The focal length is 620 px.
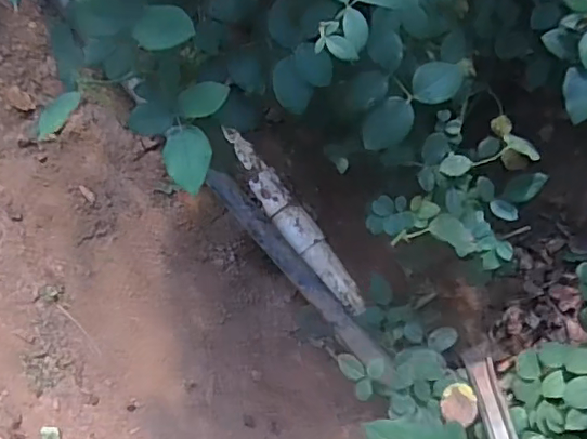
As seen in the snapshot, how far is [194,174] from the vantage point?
51.5 centimetres

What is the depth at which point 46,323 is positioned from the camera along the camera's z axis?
86.7 centimetres

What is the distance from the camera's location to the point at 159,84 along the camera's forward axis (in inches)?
20.78

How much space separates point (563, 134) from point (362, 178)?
0.289 meters

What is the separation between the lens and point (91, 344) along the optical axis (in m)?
0.857

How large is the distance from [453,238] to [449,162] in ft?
0.297

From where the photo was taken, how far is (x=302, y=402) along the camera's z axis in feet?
2.750

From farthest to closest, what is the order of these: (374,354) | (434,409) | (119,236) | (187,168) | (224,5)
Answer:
1. (119,236)
2. (374,354)
3. (434,409)
4. (224,5)
5. (187,168)

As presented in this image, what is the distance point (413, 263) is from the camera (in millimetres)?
850

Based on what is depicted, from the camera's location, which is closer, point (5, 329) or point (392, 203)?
point (392, 203)

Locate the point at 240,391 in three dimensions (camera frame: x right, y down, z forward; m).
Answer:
(-0.070, 0.231, 0.833)

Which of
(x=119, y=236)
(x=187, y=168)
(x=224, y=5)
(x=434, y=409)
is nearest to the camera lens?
(x=187, y=168)

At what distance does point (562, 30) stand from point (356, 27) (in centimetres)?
26.4

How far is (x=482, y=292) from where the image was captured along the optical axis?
0.853 m

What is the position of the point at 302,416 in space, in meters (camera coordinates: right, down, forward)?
(0.012, 0.265, 0.836)

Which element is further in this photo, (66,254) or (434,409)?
(66,254)

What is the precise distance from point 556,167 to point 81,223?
672 millimetres

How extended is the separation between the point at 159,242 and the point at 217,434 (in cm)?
27.1

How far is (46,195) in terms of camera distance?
89.6 cm

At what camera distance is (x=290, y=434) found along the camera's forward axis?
0.833 metres

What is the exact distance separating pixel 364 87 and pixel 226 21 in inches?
6.21

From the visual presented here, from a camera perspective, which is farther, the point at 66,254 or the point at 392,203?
the point at 66,254

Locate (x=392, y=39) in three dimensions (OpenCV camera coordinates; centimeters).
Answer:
(8.8, -16.0, 55.4)
